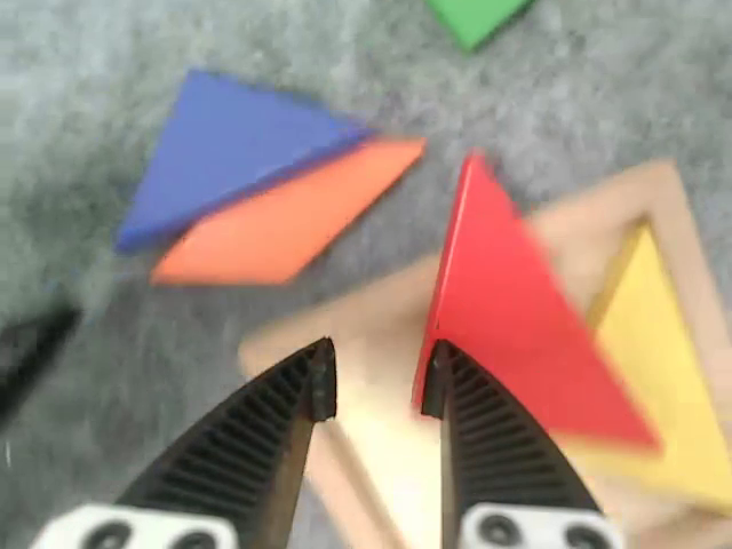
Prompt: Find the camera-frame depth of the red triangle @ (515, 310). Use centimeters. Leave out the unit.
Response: 13.7

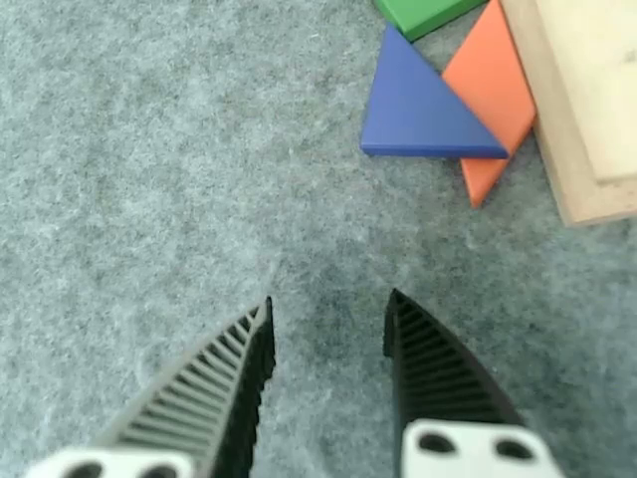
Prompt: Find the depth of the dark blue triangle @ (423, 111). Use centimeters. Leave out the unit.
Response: 15.2

